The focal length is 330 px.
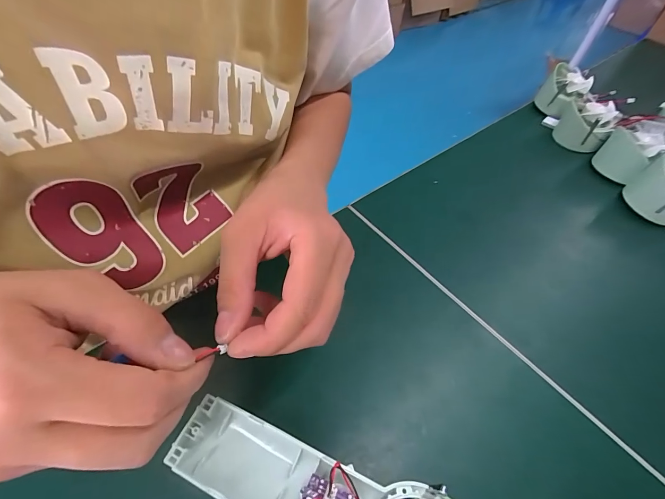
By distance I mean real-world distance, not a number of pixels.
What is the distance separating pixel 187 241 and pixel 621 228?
0.554m

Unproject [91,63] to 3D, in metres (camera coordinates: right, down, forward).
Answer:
(-0.110, -0.085, 0.152)

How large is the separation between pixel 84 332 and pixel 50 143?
9.6 cm

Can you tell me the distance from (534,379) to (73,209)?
13.64 inches

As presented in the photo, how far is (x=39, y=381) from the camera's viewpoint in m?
0.114

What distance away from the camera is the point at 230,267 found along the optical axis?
0.613 ft

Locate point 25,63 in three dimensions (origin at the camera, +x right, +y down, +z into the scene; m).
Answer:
(-0.134, -0.081, 0.144)

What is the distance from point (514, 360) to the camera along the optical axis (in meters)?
0.273

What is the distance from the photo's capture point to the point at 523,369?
10.50 inches

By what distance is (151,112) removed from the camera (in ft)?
0.588

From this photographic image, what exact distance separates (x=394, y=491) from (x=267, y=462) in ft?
0.245

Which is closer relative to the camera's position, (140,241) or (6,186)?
(6,186)

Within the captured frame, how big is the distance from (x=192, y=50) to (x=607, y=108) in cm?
51.0

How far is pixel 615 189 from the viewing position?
423 millimetres

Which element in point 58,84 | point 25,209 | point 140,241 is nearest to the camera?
point 58,84

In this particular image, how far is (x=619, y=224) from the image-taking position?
1.530ft

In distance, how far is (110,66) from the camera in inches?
6.06

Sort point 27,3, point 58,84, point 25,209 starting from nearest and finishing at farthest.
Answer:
point 27,3
point 58,84
point 25,209

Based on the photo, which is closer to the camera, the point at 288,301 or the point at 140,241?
the point at 288,301

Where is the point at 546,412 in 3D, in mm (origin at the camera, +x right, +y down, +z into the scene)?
(167, 127, 257)

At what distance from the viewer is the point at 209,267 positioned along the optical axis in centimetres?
25.6

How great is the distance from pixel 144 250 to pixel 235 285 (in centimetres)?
9.6

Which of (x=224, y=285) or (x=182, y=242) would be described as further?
(x=182, y=242)
